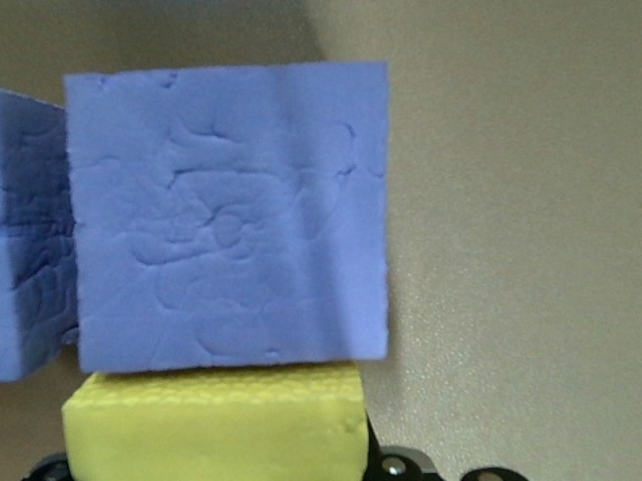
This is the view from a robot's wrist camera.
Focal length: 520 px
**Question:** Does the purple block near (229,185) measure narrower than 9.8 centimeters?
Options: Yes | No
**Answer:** Yes

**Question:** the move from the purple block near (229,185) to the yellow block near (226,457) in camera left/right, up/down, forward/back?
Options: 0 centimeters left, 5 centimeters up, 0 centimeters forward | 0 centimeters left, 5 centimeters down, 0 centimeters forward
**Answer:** 0 centimeters left, 5 centimeters down, 0 centimeters forward

